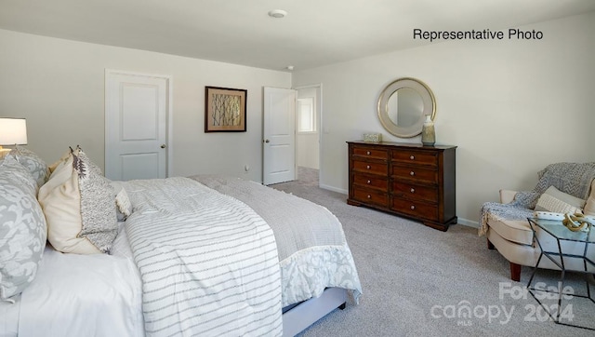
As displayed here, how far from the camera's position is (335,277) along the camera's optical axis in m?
1.84

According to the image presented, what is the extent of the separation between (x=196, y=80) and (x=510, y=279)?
4797 mm

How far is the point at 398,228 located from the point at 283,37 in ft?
8.70

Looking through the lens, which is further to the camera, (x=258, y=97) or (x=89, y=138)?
(x=258, y=97)

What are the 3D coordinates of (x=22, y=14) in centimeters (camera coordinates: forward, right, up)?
(304, -270, 151)

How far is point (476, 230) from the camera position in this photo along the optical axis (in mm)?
3619

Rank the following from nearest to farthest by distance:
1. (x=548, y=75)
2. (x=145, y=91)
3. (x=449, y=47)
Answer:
(x=548, y=75) < (x=449, y=47) < (x=145, y=91)

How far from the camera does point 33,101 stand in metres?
3.75

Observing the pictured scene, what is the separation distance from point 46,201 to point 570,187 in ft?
12.1

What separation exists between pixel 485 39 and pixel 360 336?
3470mm

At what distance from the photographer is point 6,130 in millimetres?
2809

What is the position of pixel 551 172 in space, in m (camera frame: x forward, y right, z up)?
(2.88, 2.37, -0.04)

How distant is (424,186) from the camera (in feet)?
12.2

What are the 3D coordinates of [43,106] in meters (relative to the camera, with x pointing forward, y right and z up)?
(3.82, -3.14, 0.76)

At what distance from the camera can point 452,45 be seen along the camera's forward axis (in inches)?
149

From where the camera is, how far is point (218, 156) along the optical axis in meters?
5.43

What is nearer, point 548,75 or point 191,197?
point 191,197

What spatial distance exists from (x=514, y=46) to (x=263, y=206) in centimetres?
331

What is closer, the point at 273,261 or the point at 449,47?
the point at 273,261

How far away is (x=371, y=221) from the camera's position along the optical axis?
3.90 meters

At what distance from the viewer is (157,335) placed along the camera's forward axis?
3.76ft

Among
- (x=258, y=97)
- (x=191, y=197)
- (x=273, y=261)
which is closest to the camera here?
(x=273, y=261)

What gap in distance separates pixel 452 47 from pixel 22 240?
14.1 ft
